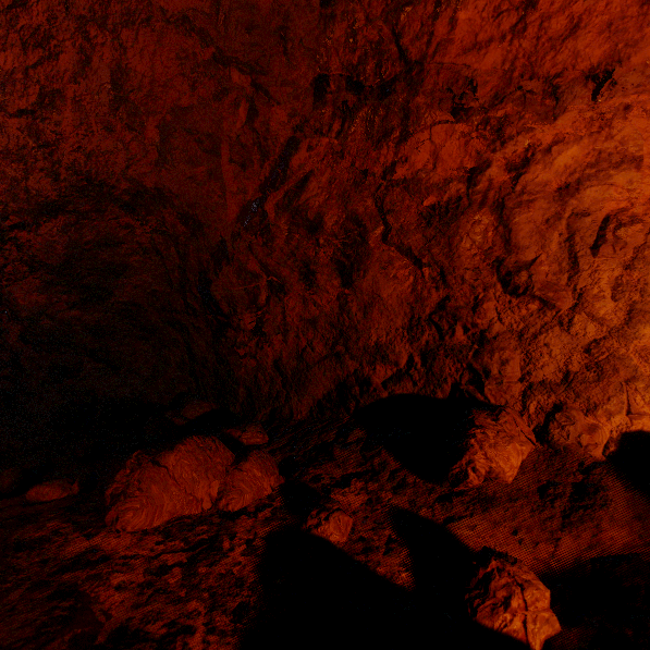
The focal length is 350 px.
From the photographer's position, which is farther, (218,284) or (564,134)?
(218,284)

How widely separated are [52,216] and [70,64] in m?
0.83

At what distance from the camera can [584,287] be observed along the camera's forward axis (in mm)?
1275

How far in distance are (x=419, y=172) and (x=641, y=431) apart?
4.27ft

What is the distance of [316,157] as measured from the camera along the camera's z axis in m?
1.82

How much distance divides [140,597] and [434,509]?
0.91m

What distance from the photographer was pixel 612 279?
1.25 m

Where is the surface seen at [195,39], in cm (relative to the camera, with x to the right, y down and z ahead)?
(-69, -151, 182)

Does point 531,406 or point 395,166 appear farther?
point 395,166

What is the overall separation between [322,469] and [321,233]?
45.7 inches

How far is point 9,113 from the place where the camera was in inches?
74.9

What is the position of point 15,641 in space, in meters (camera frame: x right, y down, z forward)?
(-0.68, 0.70, 0.77)

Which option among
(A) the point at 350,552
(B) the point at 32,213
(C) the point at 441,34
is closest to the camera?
(A) the point at 350,552

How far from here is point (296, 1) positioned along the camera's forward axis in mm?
1637

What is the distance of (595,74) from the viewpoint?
4.40 feet

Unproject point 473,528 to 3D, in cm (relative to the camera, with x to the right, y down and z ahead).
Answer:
(46, 63, 110)

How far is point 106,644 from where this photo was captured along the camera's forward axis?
0.77 meters

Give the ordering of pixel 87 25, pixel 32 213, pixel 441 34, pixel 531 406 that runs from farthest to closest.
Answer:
pixel 32 213
pixel 87 25
pixel 441 34
pixel 531 406

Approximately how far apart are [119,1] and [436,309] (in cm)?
230

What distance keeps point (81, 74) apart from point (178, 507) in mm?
2275

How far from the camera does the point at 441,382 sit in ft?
5.01

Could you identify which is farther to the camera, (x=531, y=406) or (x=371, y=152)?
(x=371, y=152)

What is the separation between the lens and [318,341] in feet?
6.18
